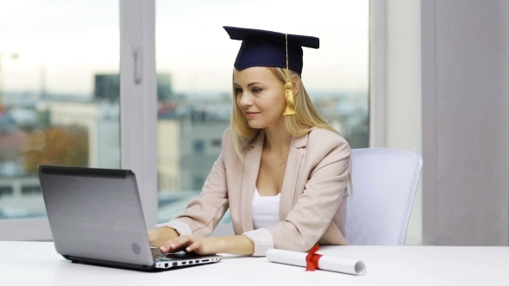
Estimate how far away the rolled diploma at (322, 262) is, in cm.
161.5
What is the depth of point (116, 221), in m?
1.646
